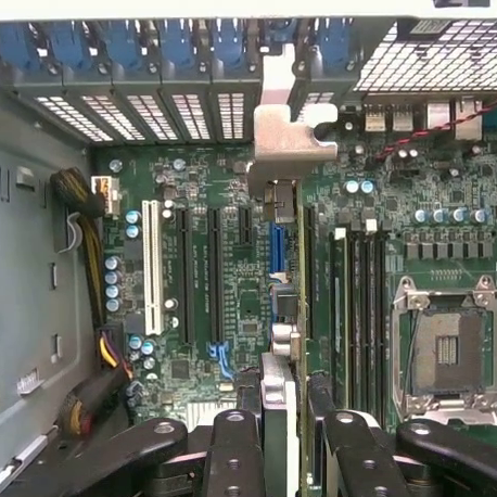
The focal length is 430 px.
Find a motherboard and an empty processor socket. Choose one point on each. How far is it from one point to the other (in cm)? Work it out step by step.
Motherboard: at (236, 275), depth ≈ 28.6 cm
Empty processor socket: at (449, 355), depth ≈ 29.1 cm
Offset across the image ≈ 15.6 cm
Depth offset = 29.1 − 28.6 = 0.5 cm
Total distance = √(offset across the image² + depth offset²) = √(15.6² + 0.5²) = 15.6 cm
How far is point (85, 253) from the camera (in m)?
0.267
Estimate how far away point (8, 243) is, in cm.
18.3
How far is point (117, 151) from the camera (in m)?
0.281
